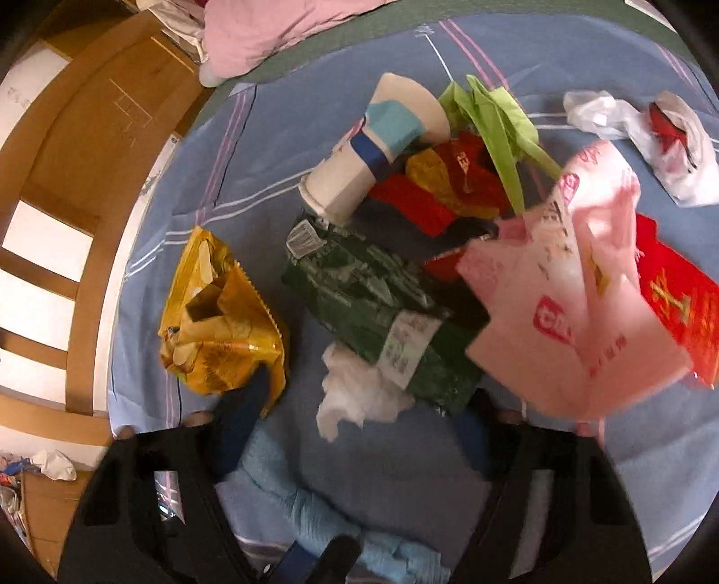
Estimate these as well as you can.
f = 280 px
5.1 cm: is the white tissue wad at column 355, row 395 farther than that from the camera? Answer yes or no. Yes.
At which pixel can you see the yellow chip bag, and how far away, in cm? column 220, row 323, 13.1 cm
Point to a pink printed plastic bag. column 571, row 287
Find the distance between the green foil packet and the camera. Use cm. 10.2
